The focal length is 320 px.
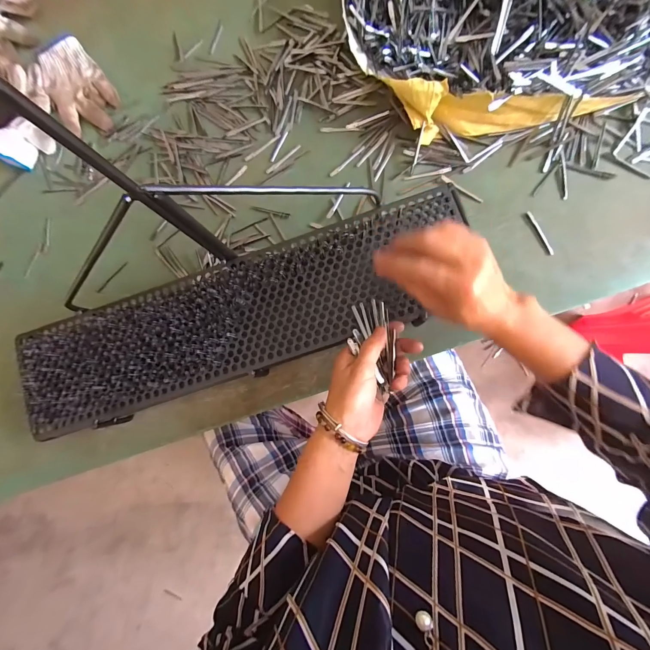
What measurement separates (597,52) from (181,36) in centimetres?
61.9

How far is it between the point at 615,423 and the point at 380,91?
0.521m

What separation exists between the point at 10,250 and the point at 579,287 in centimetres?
86.9

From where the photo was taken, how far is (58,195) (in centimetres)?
53.2

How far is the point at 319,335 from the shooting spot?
38.0cm

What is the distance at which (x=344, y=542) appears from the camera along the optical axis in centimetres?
26.5

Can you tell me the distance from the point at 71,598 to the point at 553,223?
185.5 cm

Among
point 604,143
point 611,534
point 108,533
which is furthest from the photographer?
point 108,533

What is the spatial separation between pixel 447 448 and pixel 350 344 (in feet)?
0.767

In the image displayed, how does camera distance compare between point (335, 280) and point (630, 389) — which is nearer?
point (630, 389)

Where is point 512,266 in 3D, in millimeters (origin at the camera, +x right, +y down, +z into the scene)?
(258, -81, 433)

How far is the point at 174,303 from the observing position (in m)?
0.396

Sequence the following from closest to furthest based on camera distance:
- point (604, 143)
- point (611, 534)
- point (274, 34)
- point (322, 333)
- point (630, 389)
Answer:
point (611, 534), point (630, 389), point (322, 333), point (604, 143), point (274, 34)

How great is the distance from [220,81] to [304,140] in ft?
0.597

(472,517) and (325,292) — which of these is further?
(325,292)

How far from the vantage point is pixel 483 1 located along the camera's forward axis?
427mm

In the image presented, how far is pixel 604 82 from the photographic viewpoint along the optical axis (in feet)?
1.316

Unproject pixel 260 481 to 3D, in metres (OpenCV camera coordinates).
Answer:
(-0.101, 0.245, 0.494)

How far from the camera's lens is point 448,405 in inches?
18.23

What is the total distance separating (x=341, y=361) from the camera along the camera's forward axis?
13.14 inches

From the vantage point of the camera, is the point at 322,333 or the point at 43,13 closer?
the point at 322,333

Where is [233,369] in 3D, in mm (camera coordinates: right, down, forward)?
(-113, 55, 390)

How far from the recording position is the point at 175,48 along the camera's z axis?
53.4cm
